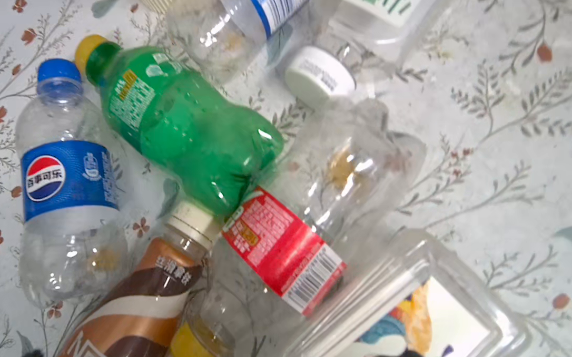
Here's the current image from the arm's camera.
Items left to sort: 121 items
> Estimate, in the real 3D scene, the distance from the green bottle @ (x=183, y=123) to the Pepsi bottle @ (x=68, y=182).
7.8 cm
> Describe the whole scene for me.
A jumble of plastic bottles and clear containers lies on a pale surface patterned with leaves and flowers. Some bottles still have colourful labels and caps, and they overlap near the middle. The photo is slightly blurry and looks down on the items.
> Which of these two is further from the camera: the Pepsi bottle @ (x=68, y=182), the spot at (x=70, y=87)?
The spot at (x=70, y=87)
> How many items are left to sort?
There are 121 items left to sort.
> Distance of the green bottle @ (x=183, y=123) from the lens?
18.9 cm
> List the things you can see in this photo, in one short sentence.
I can see several plastic drink bottles, including clear, green and brown ones, and clear plastic containers on a floral surface.
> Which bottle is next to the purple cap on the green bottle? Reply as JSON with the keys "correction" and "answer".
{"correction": "The cap on the green bottle is yellow, not purple.", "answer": "The Pepsi bottle is next to it."}
